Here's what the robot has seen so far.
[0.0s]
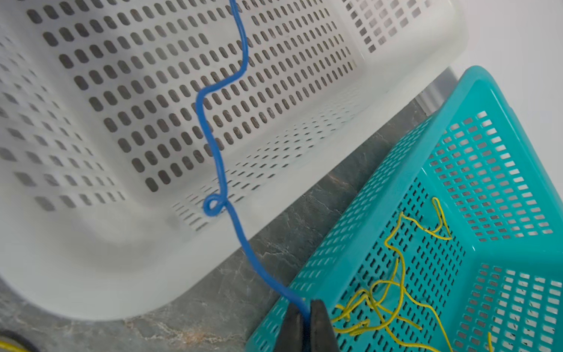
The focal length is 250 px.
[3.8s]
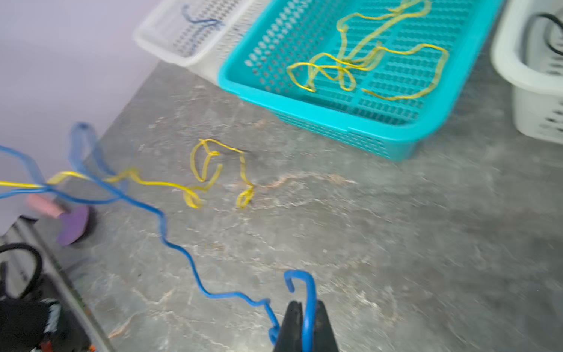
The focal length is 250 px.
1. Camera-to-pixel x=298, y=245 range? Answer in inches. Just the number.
11.4
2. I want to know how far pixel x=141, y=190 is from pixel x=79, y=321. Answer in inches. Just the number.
7.5
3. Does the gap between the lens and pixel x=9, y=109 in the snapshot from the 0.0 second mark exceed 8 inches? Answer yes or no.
no
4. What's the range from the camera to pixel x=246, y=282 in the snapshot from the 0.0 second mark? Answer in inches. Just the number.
8.4
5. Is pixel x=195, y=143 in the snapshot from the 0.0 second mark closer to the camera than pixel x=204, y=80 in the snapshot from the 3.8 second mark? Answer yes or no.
yes
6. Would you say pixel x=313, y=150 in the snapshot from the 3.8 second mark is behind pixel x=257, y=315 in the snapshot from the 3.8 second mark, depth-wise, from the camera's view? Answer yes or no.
yes
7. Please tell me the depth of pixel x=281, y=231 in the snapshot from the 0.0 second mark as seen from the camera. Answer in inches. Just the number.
9.1
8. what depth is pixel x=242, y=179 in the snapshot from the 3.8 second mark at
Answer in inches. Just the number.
14.6
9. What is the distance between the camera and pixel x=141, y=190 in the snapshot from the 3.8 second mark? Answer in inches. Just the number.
18.3
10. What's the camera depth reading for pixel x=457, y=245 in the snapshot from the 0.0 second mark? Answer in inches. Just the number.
12.8
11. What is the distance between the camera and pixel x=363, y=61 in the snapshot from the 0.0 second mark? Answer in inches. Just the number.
11.5
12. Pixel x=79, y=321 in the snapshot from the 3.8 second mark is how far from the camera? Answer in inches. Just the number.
15.4
